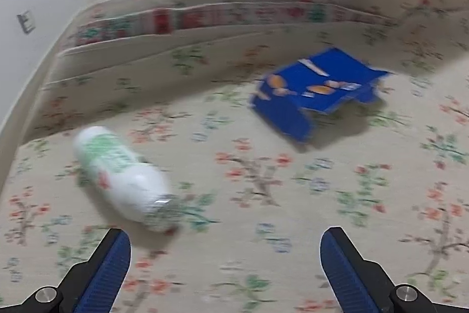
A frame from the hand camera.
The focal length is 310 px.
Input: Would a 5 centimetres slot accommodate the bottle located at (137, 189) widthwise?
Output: yes
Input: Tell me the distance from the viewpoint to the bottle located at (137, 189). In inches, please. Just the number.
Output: 7.2
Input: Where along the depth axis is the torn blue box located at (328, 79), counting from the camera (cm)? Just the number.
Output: 24.1
